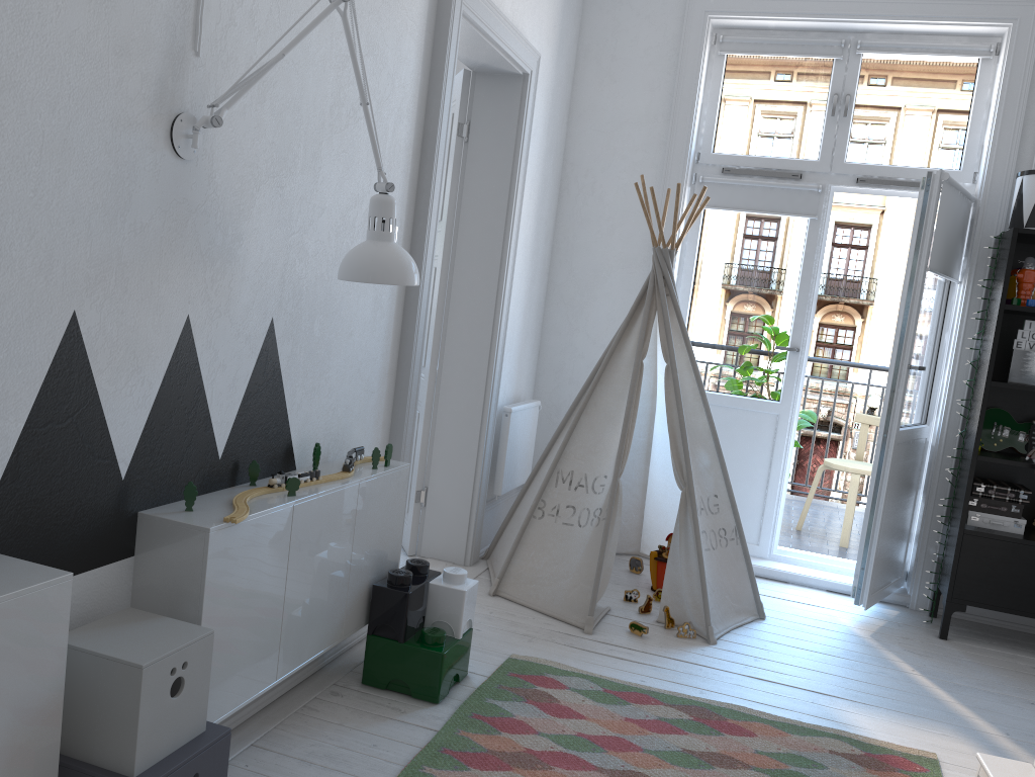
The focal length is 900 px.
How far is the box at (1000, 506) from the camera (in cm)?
375.8
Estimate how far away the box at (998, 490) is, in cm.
374.7
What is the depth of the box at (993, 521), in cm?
375.9
